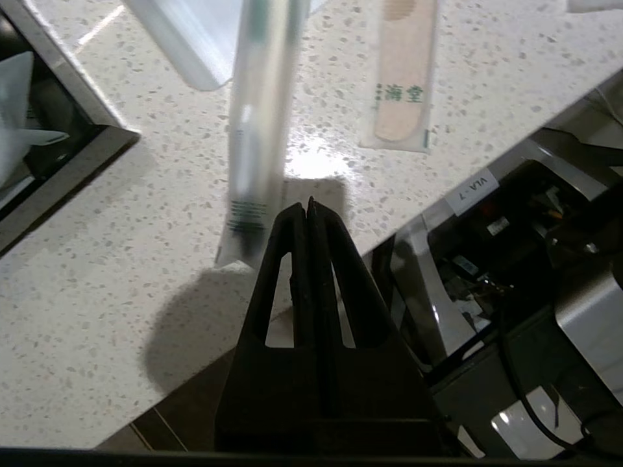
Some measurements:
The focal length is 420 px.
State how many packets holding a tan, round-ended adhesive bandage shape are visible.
There is one such packet.
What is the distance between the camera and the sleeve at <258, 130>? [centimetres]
24.2
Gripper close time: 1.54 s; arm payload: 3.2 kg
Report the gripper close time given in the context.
The gripper close time is 1.54 s.
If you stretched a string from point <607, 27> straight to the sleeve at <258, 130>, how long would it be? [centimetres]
19.7
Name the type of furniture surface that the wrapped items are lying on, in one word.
Countertop
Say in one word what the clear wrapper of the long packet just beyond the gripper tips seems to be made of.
Plastic
